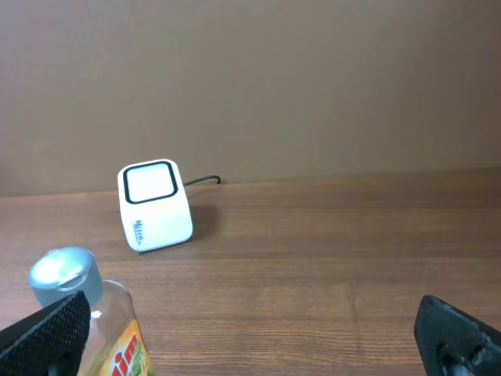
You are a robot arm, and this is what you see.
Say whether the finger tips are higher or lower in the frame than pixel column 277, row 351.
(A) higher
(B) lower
(A)
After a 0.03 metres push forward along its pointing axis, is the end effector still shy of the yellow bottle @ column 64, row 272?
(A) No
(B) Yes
(B)
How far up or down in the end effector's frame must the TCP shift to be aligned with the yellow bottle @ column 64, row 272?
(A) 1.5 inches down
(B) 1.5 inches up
(A)
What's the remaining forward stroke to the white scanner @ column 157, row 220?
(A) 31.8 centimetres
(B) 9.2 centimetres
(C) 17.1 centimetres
(A)
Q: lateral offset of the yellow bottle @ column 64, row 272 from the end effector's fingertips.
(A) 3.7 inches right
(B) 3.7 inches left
(B)
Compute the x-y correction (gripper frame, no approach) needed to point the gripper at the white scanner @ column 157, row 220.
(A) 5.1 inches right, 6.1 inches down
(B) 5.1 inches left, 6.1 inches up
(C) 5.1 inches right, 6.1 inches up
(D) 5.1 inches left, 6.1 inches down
(D)
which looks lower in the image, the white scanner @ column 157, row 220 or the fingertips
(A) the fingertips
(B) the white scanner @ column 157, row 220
(A)
